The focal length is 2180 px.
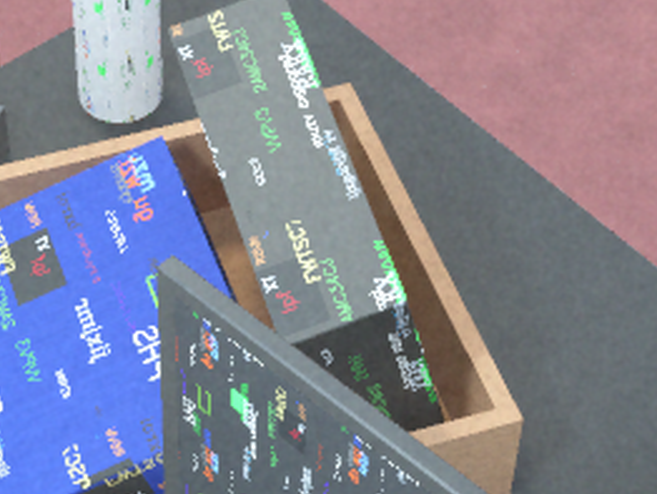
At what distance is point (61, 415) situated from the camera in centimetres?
113.2

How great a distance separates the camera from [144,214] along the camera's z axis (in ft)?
3.915

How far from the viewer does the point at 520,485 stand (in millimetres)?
1208

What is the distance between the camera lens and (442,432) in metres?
1.137

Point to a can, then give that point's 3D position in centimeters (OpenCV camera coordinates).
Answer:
(116, 18), at (-12.7, -13.7, 130.0)

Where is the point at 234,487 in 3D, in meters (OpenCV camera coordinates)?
(-0.035, 0.088, 0.799)

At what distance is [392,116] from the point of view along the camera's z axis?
4.551ft

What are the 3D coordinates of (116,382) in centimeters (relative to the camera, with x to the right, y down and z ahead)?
(-11.1, 7.1, 113.5)

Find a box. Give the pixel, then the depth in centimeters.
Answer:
(58, 342), 115.9 centimeters

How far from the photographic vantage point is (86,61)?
1337 millimetres

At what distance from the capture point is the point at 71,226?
1.201 metres

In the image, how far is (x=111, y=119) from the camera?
1366 mm
